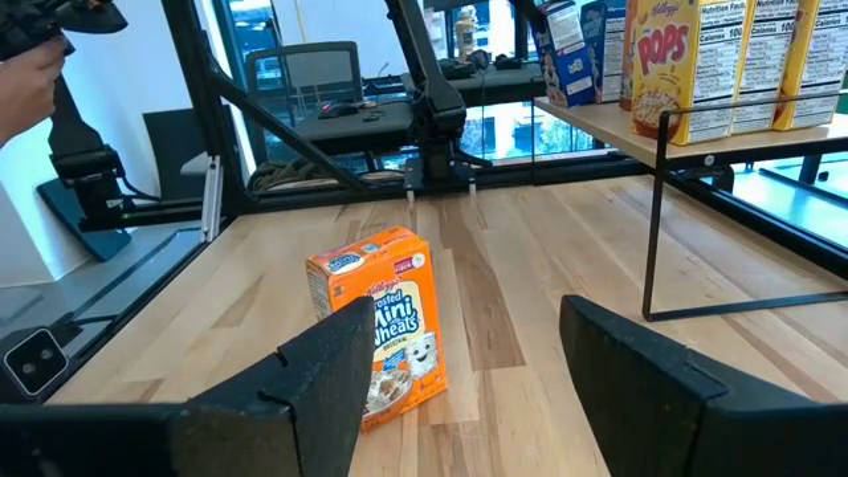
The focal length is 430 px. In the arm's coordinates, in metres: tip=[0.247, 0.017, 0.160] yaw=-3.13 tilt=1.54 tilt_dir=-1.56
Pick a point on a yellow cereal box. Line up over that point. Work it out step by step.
Yellow cereal box: at (690, 31)
Spot straight below the gripper: below the image
Gap right in the image ≈ 0.184 m
Gap up in the image ≈ 0.251 m
Image right, in the arm's axes = (cos(yaw), sin(yaw)) = (cos(-3.13), sin(-3.13)) = (-1.000, -0.012)
Image up, in the arm's axes = (-sin(yaw), cos(yaw)) = (0.012, -1.000)
Move = gap right · image right + gap up · image up = 0.184 · (-1.000, -0.012) + 0.251 · (0.012, -1.000) = (-0.181, -0.253) m
Goal = tip + move = (0.247, 0.017) + (-0.181, -0.253) = (0.066, -0.236) m
Length of the move = √((-0.181)² + (-0.253)²) = 0.311 m
Lined up before moving (within 0.02 m)? 0.311 ≥ 0.02, so no
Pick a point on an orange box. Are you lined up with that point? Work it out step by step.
Orange box: at (378, 266)
Spot straight below the gripper: below the image
Gap right in the image ≈ -0.049 m
Gap up in the image ≈ 0.149 m
Image right, in the arm's axes = (cos(yaw), sin(yaw)) = (cos(-3.13), sin(-3.13)) = (-1.000, -0.012)
Image up, in the arm's axes = (-sin(yaw), cos(yaw)) = (0.012, -1.000)
Move = gap right · image right + gap up · image up = -0.049 · (-1.000, -0.012) + 0.149 · (0.012, -1.000) = (0.051, -0.148) m
Goal = tip + move = (0.247, 0.017) + (0.051, -0.148) = (0.298, -0.131) m
Length of the move = √(0.051² + (-0.148)²) = 0.157 m
Lined up (within 0.02 m)? 0.157 ≥ 0.02, so no
